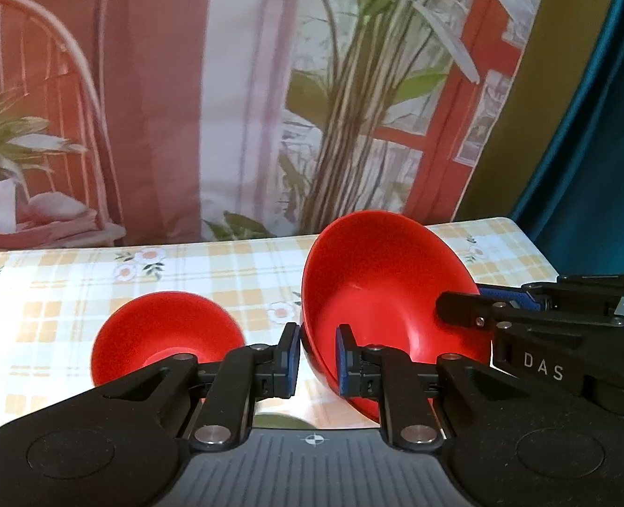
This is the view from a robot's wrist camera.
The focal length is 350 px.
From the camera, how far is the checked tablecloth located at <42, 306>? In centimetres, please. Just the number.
25.1

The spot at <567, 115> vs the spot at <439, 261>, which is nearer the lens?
spot at <439, 261>

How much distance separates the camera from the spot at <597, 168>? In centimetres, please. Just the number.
43.3

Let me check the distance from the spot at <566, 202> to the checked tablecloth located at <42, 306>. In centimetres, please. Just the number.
77.1

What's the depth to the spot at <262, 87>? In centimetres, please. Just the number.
31.4

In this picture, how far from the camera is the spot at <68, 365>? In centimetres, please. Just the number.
22.2

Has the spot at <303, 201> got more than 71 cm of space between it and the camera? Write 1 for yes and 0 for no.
0

